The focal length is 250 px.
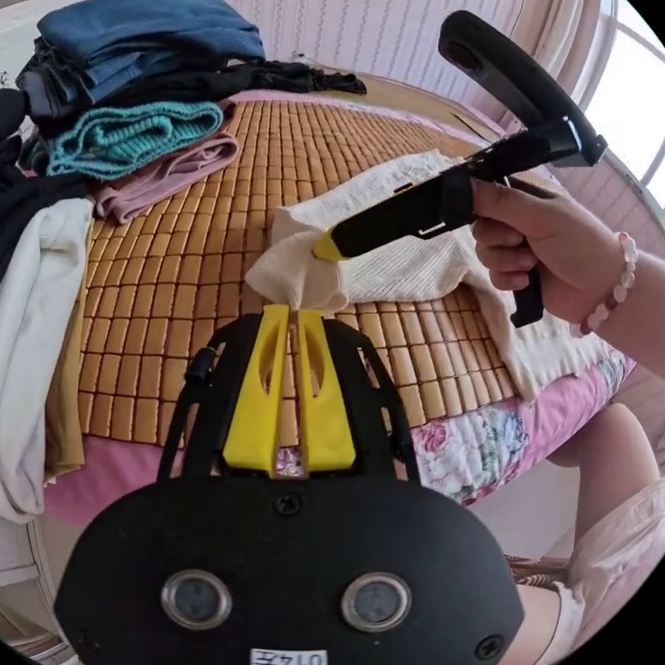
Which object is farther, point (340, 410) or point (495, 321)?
point (495, 321)

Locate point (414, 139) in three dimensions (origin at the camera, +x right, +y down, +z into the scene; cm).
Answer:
(26.5, -55.7, 60.1)

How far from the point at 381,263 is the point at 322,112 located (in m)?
0.605

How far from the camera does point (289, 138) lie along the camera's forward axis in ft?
1.448

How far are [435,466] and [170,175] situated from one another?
54.9 cm

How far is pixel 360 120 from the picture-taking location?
59.2 centimetres

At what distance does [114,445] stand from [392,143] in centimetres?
80.2

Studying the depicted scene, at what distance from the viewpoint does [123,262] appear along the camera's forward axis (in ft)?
0.785

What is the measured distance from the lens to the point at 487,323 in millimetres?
335

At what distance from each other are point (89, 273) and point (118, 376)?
157 millimetres

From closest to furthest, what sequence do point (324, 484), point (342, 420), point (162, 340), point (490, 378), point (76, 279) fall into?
point (324, 484)
point (342, 420)
point (76, 279)
point (162, 340)
point (490, 378)

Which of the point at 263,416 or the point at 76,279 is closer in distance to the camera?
the point at 263,416

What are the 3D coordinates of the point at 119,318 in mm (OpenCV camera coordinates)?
(-234, -10, 216)

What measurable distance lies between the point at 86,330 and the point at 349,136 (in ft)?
2.145

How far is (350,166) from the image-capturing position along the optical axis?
423 millimetres

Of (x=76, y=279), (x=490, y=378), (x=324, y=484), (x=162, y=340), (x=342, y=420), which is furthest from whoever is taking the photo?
(x=490, y=378)

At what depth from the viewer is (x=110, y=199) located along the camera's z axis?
249 millimetres

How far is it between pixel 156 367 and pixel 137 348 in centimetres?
3.2

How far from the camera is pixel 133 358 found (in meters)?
0.204

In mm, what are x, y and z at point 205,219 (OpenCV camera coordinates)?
(-172, -154, 296)

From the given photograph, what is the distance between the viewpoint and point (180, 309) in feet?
0.780

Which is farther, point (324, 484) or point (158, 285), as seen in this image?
point (158, 285)

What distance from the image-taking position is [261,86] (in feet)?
1.954
